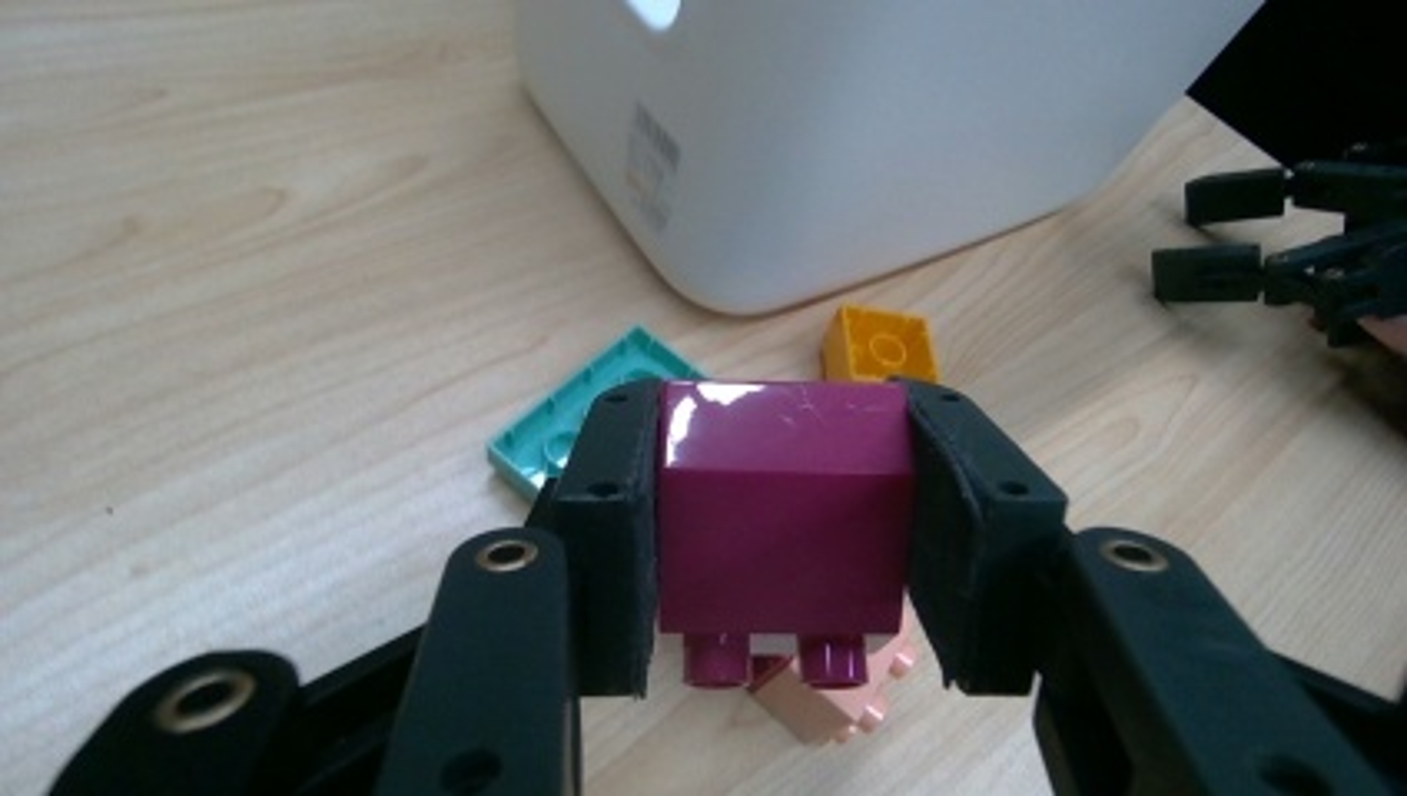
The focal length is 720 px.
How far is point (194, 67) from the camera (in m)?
0.267
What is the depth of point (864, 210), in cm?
22.7
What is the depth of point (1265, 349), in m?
0.327
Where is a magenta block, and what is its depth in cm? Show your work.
Pixel: (784, 492)
Endpoints: (784, 383), (784, 631)
Apparent size = 631 - 383 = 248 px
Physical size ≈ 3.4 cm
Distance = focal length * physical size / apparent size = 720 * 3.4 / 248 = 9.9 cm
